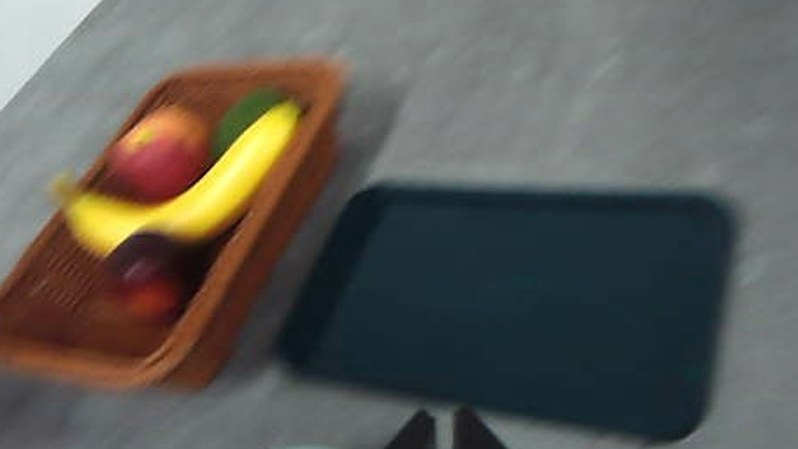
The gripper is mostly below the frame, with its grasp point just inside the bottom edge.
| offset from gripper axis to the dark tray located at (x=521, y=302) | right by 48 millimetres; down by 128 millimetres |
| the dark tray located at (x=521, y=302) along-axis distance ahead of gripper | 318 millimetres |
